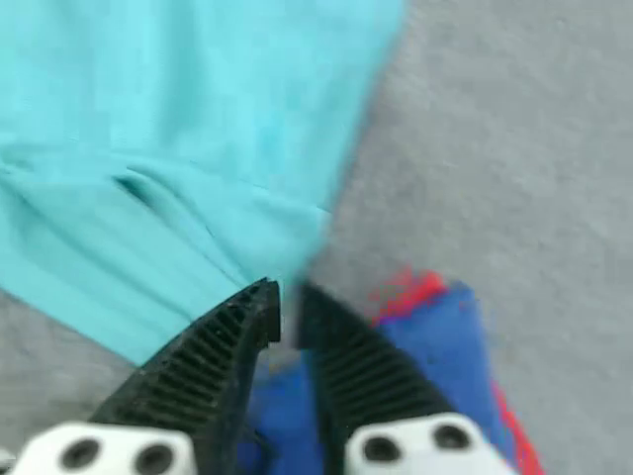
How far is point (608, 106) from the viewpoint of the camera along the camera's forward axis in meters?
0.32

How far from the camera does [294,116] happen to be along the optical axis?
0.22m

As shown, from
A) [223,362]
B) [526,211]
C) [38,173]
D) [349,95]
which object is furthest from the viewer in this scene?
[526,211]

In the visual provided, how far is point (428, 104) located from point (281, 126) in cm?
9.1

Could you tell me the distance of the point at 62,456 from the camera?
0.07 metres

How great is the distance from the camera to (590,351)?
301 mm

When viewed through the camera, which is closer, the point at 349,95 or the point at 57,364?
the point at 57,364

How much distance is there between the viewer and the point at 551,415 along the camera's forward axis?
0.28 m

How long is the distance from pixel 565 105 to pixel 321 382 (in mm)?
288

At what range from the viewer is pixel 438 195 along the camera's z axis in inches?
10.15

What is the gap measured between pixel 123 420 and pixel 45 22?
17.2 centimetres

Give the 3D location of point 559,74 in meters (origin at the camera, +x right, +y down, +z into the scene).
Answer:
(0.164, -0.104, 0.297)

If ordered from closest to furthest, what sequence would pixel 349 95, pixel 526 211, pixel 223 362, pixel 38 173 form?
1. pixel 223 362
2. pixel 38 173
3. pixel 349 95
4. pixel 526 211

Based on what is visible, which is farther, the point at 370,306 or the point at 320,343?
the point at 370,306

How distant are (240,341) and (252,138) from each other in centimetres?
13.0

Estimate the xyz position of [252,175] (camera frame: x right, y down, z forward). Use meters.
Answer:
(-0.028, -0.027, 0.213)

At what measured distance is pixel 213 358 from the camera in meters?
0.10

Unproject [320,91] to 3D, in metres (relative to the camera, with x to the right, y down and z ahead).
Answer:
(0.005, -0.071, 0.228)

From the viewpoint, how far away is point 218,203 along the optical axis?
206 mm

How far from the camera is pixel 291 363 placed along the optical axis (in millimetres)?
220

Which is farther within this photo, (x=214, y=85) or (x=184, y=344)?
(x=214, y=85)

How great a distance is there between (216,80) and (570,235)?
0.24 m

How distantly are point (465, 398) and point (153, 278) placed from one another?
0.17 metres
